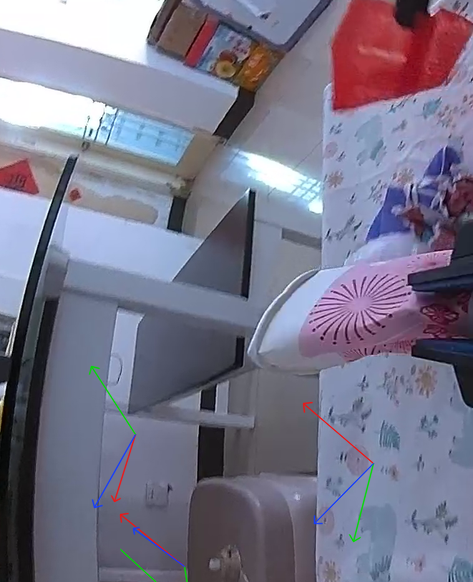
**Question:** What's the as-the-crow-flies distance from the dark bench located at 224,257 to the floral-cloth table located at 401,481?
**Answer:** Approximately 582 millimeters.

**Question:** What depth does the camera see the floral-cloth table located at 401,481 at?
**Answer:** Approximately 264 millimeters.

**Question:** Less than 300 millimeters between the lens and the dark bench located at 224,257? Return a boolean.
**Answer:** False

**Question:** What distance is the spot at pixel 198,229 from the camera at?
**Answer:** Approximately 2904 millimeters.

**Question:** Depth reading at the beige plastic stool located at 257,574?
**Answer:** Approximately 425 millimeters.

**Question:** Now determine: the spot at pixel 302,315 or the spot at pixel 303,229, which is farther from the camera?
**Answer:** The spot at pixel 303,229.

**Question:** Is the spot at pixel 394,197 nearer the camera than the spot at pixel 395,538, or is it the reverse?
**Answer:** The spot at pixel 395,538.

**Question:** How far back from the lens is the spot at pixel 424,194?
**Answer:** Approximately 284 millimeters.

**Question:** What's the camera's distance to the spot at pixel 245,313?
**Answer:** Approximately 600 millimeters.

